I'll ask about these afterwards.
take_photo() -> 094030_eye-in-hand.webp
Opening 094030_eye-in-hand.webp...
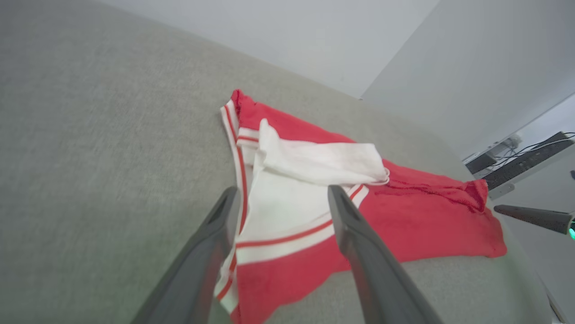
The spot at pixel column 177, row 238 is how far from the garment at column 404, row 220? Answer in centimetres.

22.6 centimeters.

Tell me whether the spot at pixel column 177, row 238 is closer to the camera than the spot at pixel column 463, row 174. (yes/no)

Yes.

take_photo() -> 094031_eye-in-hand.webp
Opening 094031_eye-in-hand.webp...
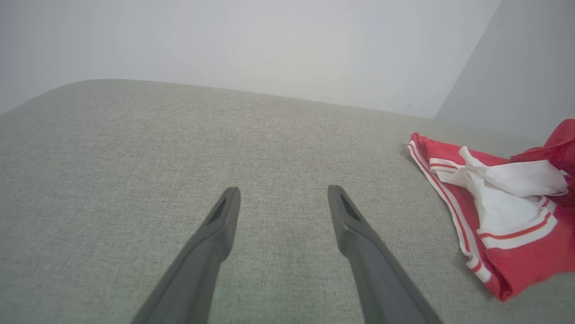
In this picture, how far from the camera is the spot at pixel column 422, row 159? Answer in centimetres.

26.8 centimeters.

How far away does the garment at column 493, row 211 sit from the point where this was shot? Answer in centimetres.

19.1 centimeters.

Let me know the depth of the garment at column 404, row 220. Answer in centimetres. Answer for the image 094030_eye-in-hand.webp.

24.0 centimeters.

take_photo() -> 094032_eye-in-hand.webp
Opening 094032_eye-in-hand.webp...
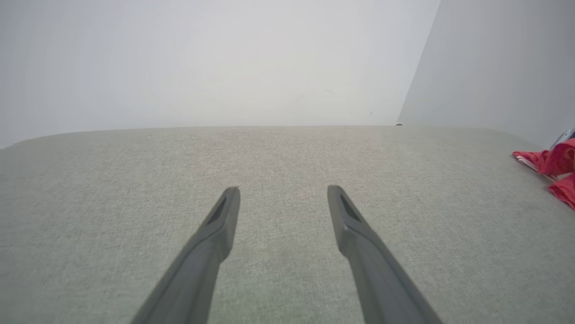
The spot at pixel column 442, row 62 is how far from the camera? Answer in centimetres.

58.0 centimeters.

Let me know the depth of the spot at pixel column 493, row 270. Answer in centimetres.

18.6 centimeters.

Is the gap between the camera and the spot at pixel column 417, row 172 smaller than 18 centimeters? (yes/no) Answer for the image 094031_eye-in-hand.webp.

No.

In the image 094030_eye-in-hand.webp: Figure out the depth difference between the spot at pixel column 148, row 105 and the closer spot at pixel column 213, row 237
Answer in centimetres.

11.8 centimeters.

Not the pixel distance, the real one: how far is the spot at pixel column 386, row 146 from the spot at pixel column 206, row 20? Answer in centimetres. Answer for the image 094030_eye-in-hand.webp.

44.9 centimeters.

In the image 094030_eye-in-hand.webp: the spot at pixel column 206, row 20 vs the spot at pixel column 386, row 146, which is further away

The spot at pixel column 206, row 20.

